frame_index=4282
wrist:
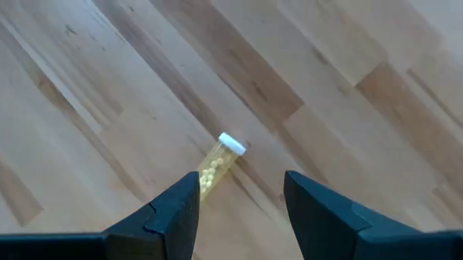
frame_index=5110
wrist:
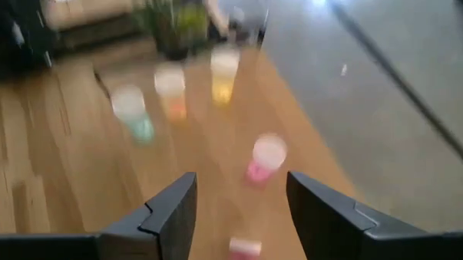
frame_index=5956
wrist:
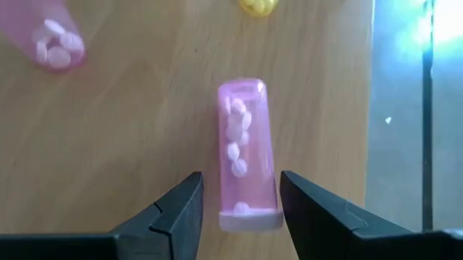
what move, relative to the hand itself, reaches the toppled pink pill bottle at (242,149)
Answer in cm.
left by 0.2 cm, up by 1.2 cm, forward by 0.6 cm
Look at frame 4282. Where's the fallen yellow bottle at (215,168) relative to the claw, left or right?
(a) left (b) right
(a)
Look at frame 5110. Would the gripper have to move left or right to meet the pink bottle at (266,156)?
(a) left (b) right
(b)
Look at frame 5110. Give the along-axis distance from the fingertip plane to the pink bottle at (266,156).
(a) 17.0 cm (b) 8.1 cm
(b)
